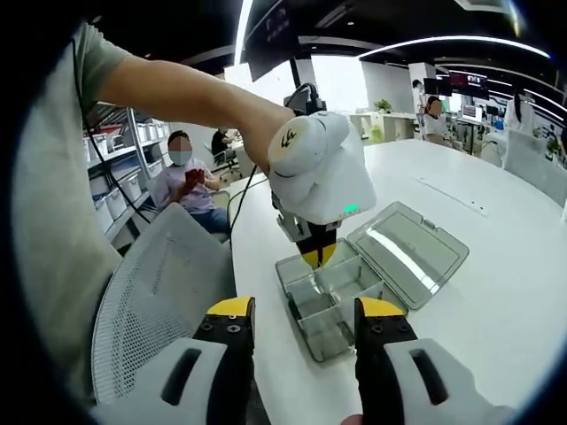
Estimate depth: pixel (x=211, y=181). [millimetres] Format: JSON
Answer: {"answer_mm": 1226}
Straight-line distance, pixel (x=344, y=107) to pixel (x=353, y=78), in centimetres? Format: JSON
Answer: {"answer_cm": 88.9}
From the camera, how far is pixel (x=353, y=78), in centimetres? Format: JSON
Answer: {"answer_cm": 358.3}
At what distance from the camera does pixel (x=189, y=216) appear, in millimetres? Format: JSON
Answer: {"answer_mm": 323}
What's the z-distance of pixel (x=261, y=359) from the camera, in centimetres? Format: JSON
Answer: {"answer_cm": 18.4}
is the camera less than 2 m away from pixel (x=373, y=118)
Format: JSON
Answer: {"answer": false}
